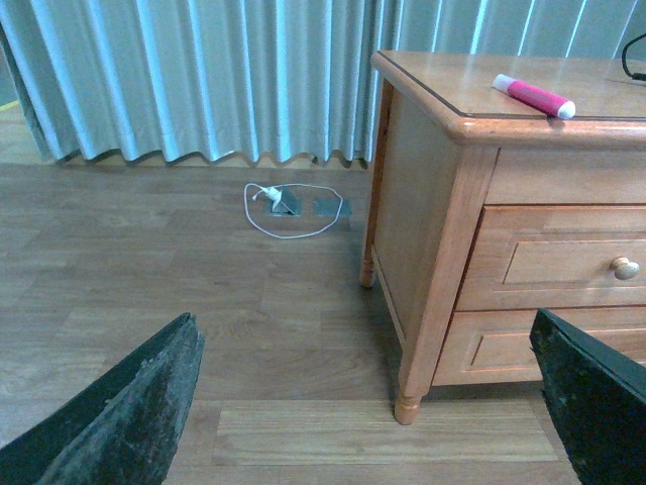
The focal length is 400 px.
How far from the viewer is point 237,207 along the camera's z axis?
4.242ft

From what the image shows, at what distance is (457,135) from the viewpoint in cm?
36.5

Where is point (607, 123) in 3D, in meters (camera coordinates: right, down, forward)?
(0.266, -0.116, 0.372)

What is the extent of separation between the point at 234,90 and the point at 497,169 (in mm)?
1242

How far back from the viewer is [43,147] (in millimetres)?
1500

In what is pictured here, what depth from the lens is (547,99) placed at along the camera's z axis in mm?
369

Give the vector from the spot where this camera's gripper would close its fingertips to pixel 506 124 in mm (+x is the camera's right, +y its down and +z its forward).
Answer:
(157, -133, 259)

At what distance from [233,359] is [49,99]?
1.230 metres

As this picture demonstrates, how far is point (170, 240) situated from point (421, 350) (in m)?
0.812

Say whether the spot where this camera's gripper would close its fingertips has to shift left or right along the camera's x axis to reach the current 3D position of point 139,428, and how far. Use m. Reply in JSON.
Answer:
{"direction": "left", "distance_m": 0.043}

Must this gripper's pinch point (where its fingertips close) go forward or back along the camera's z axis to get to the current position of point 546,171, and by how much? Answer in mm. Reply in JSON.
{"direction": "forward", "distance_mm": 303}

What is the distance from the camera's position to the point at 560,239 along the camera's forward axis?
17.99 inches

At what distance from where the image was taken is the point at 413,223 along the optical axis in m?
0.562

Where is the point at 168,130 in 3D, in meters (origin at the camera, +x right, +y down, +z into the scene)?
(-0.563, -0.428, 1.459)

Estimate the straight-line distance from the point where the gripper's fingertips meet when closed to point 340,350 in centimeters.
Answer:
73.4

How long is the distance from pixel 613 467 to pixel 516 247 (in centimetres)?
42.0

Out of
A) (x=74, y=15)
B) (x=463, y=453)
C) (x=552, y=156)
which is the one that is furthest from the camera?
(x=74, y=15)

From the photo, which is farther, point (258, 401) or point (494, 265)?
point (258, 401)

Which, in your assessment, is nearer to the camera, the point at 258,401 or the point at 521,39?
the point at 258,401

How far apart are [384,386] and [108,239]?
84.3 cm

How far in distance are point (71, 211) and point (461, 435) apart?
1224mm

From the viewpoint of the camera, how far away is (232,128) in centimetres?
152.9

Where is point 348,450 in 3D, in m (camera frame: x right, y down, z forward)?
(0.041, 0.319, 0.634)

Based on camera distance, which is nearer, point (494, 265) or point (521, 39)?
point (494, 265)

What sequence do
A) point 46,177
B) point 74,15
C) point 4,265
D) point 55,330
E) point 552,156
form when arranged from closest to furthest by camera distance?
point 552,156
point 55,330
point 4,265
point 74,15
point 46,177

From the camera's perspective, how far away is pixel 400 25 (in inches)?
50.67

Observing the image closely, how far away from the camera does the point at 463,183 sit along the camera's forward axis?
1.322 ft
